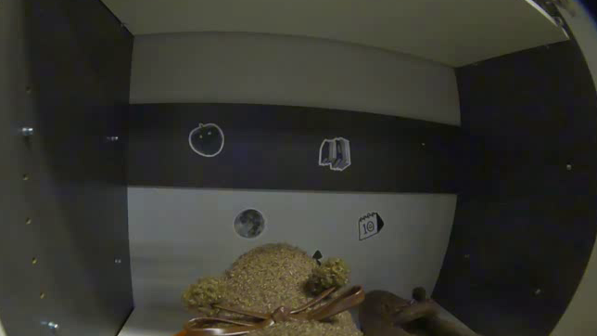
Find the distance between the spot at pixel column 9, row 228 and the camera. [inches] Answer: approx. 3.8 in
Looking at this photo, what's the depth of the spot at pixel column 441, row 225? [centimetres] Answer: approx. 43.3 cm
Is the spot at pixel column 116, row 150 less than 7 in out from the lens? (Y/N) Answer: N
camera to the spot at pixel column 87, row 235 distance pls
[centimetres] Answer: approx. 20.9 cm
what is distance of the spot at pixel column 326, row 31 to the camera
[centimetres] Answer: approx. 35.1 cm
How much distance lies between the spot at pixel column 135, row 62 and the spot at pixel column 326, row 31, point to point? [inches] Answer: approx. 10.0 in
